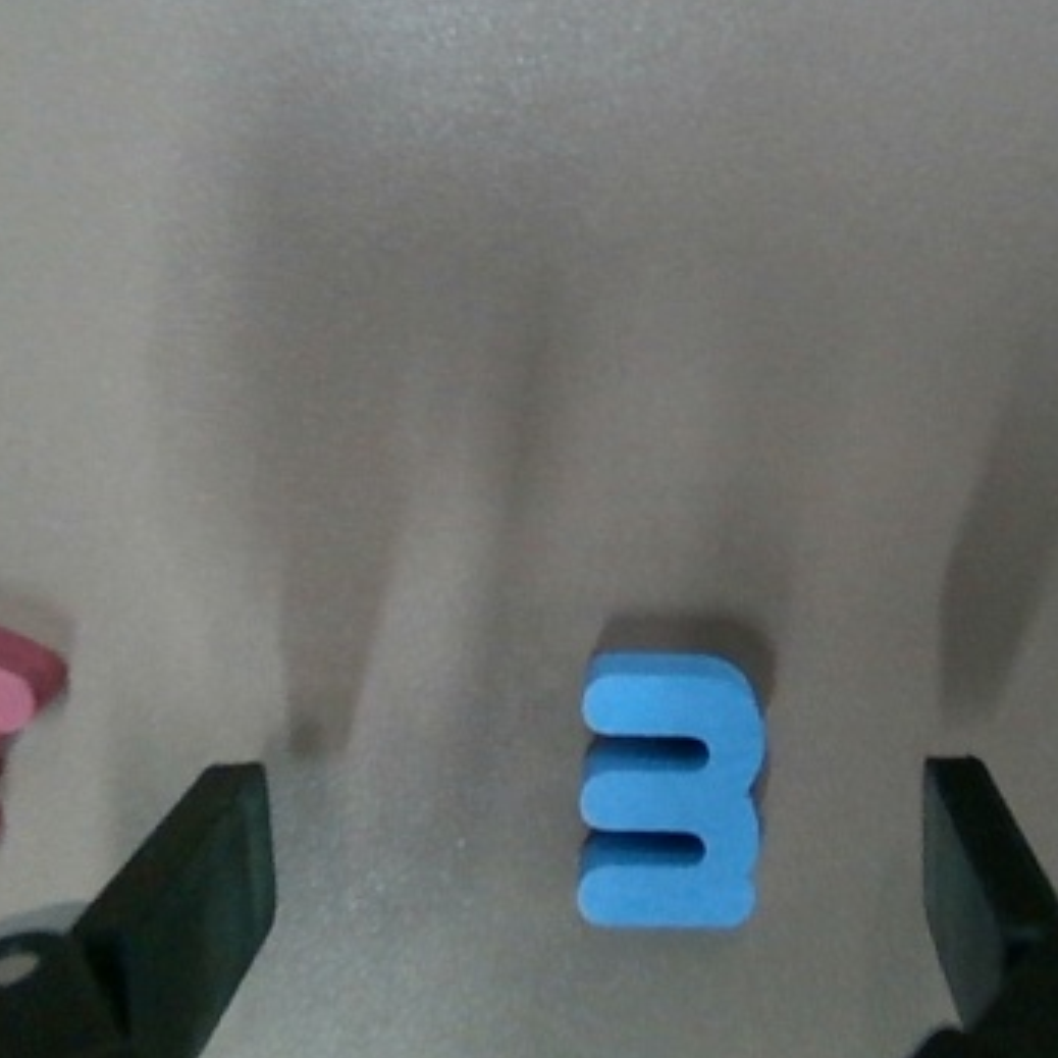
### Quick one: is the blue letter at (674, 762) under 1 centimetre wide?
no

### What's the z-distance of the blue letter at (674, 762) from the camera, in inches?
6.4 inches

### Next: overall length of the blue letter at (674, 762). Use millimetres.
38 millimetres

